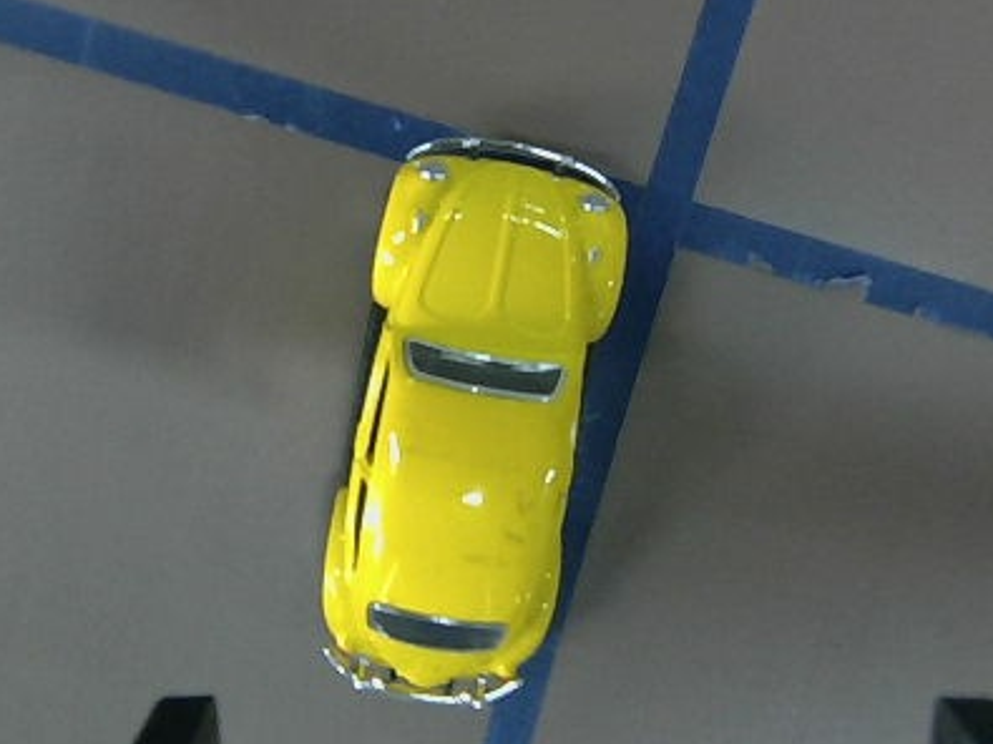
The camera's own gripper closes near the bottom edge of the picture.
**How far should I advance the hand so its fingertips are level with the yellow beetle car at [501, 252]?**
About 3.8cm

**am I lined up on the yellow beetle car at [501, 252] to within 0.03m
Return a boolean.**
False

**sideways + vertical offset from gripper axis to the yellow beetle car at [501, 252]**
Left 0.8cm; up 6.3cm

